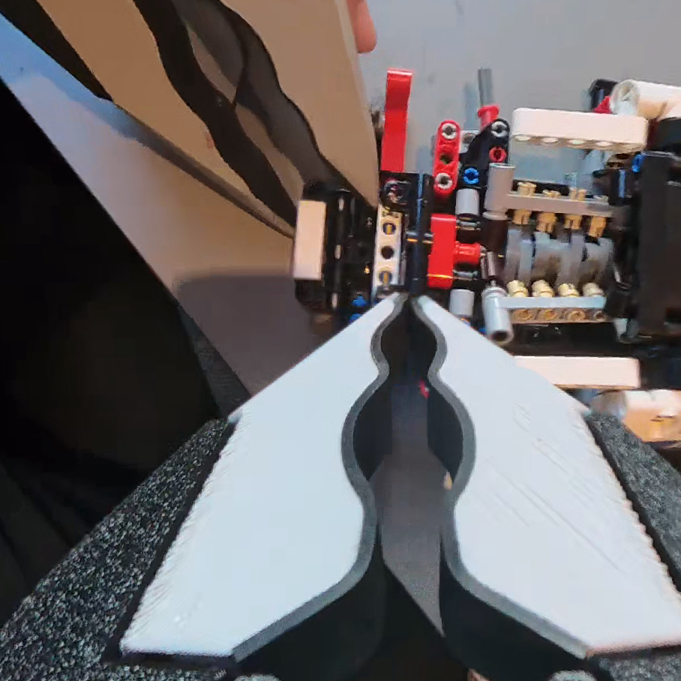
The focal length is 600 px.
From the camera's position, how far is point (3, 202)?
369 millimetres

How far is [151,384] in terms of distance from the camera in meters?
0.438

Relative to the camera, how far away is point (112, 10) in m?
0.166

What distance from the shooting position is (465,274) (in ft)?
0.611

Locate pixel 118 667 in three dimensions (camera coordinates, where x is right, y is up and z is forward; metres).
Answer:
(-0.022, -0.034, 0.064)

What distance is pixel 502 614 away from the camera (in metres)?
0.065

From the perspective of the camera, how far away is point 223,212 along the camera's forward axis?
0.716ft

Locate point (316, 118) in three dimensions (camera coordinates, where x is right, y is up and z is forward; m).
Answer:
(-0.005, 0.060, 0.170)

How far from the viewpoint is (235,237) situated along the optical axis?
21.7 centimetres

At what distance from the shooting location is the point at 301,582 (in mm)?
70

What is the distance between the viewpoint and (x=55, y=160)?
15.17 inches
